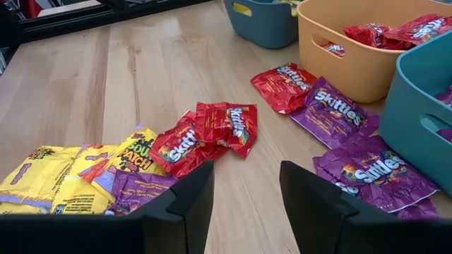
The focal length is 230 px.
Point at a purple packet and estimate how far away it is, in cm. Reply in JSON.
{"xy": [333, 118], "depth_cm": 24.6}
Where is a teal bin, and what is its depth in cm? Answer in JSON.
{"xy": [417, 116], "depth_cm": 17.7}
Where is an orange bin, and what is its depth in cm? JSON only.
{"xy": [358, 73], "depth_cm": 23.7}
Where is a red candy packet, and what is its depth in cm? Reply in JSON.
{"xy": [283, 84], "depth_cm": 29.2}
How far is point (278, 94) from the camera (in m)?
0.284
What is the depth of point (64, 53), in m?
0.424
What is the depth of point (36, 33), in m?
0.466
